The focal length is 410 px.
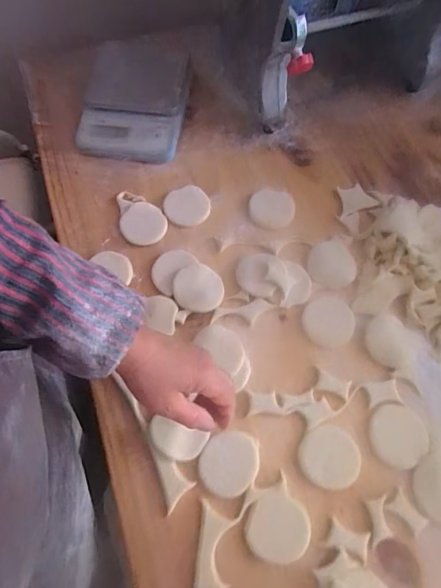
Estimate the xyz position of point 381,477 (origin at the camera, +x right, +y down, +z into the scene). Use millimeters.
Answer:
(187, 212, 471)

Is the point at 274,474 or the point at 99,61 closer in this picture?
the point at 274,474

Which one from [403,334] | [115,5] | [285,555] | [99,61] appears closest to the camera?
[285,555]

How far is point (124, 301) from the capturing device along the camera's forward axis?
36.2 centimetres

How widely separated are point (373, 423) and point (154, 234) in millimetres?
385

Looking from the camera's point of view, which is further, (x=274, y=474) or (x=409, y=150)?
(x=409, y=150)

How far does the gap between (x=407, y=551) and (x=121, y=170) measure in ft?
2.068

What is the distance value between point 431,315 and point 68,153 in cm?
59.3

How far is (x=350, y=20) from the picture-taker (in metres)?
0.643

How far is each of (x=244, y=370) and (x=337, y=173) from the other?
1.207 feet

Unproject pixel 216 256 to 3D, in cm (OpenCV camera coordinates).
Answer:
(-0.6, -5.4, 58.7)

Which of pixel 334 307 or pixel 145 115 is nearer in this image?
pixel 334 307

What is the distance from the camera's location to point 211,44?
0.762 meters

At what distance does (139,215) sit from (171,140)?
14.9 cm

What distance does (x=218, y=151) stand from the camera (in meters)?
0.684

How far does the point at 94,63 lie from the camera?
29.67 inches

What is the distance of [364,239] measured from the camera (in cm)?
59.9

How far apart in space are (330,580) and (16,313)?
0.410 metres

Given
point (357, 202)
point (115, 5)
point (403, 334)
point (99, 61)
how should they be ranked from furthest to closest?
point (115, 5) > point (99, 61) > point (357, 202) > point (403, 334)

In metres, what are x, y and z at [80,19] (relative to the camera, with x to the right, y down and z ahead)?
(-0.323, -0.632, 0.940)

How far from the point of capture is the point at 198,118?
27.93 inches

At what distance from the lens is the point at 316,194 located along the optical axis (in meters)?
0.644

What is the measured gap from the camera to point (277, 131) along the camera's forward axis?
688 mm
